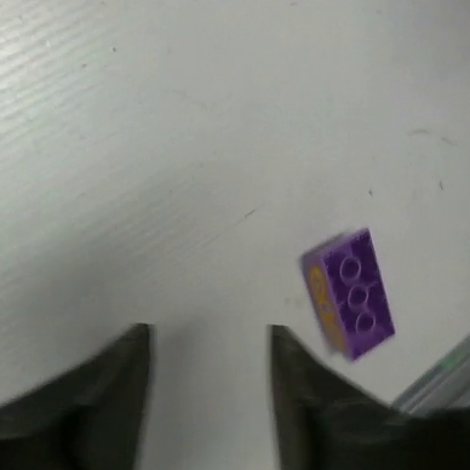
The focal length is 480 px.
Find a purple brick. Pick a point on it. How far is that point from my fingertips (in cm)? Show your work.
Where the fingertips would meet: at (208, 335), depth ~ 14.9 cm
Purple brick: at (344, 280), depth ~ 23.7 cm
Forward = object depth - fingertip depth = 23.7 - 14.9 = 8.8 cm
Right of the fingertips ~ 6.4 cm
Down from the fingertips ~ -1.8 cm
Distance = sqrt(forward**2 + right**2 + down**2) = sqrt(8.8**2 + 6.4**2 + (-1.8)**2) = 11.0 cm
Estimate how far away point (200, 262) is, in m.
0.227
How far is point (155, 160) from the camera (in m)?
0.209
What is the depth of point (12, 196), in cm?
18.9
